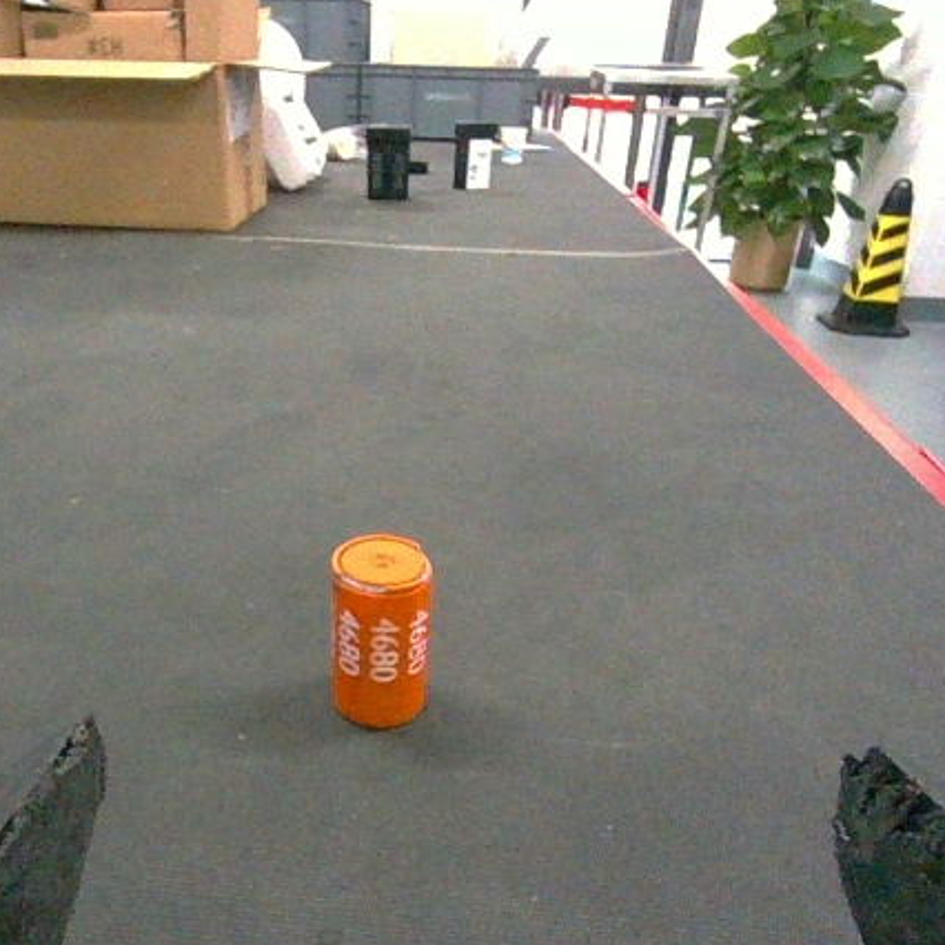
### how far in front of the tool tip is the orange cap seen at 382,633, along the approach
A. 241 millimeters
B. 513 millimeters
A.

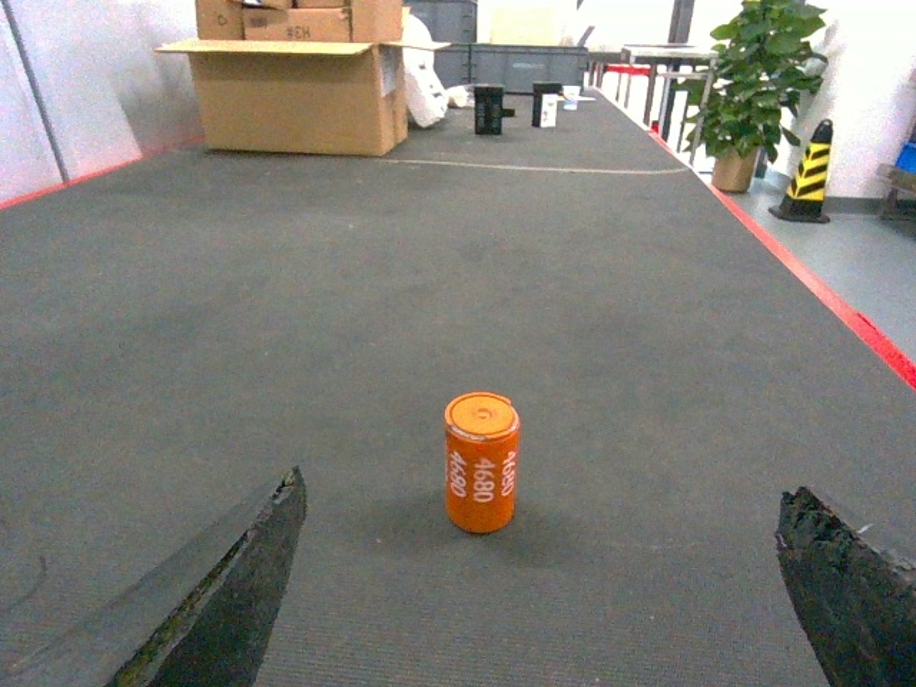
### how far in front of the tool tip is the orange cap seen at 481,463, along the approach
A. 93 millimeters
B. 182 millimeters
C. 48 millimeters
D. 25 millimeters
B.

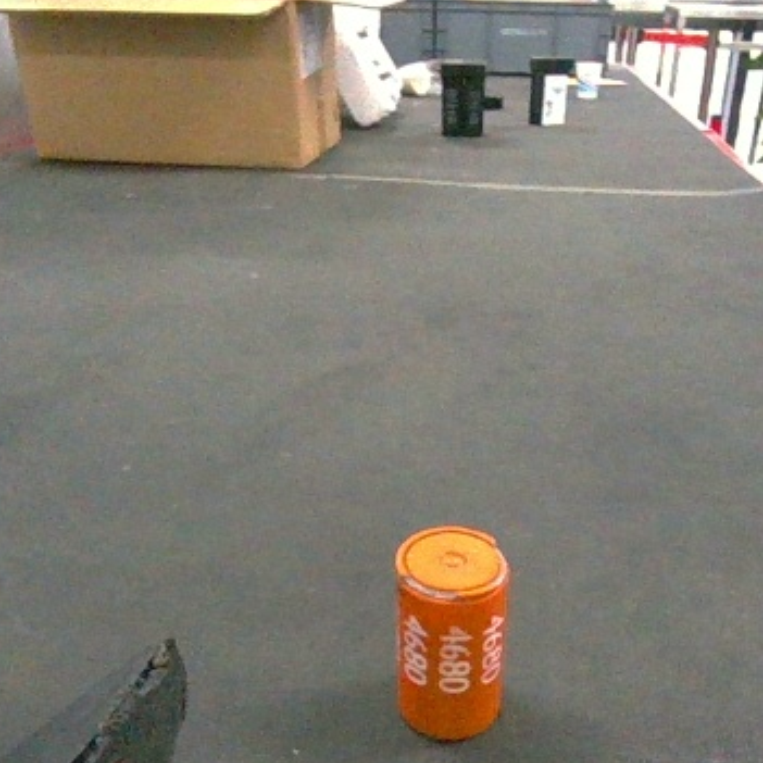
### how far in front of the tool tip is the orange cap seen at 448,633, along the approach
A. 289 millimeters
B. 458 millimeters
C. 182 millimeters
C.

